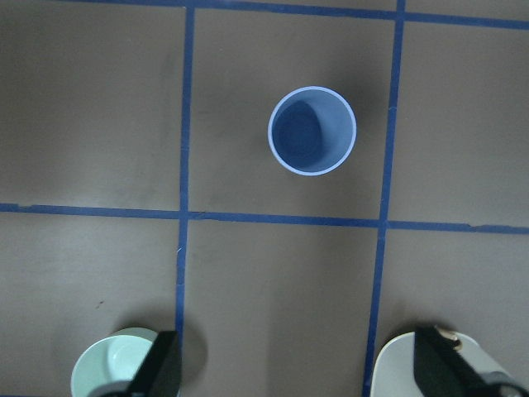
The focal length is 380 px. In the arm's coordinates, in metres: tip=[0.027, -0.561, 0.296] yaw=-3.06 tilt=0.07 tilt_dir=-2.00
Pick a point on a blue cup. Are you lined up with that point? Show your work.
Blue cup: pixel (312, 121)
Where the gripper would land: (268, 236)
Error right in the picture ≈ 0.053 m
Error up in the picture ≈ 0.130 m
Picture right, in the arm's axes = (cos(yaw), sin(yaw)) = (cos(-3.06), sin(-3.06)) = (-0.997, -0.082)
Picture up, in the arm's axes = (-sin(yaw), cos(yaw)) = (0.082, -0.997)
Move = error right · picture right + error up · picture up = 0.053 · (-0.997, -0.082) + 0.130 · (0.082, -0.997) = (-0.042, -0.134) m
New position = tip + move = (0.027, -0.561) + (-0.042, -0.134) = (-0.015, -0.695) m
Length of the move = √((-0.042)² + (-0.134)²) = 0.140 m
Lined up (within 0.02 m)? 0.140 ≥ 0.02, so no
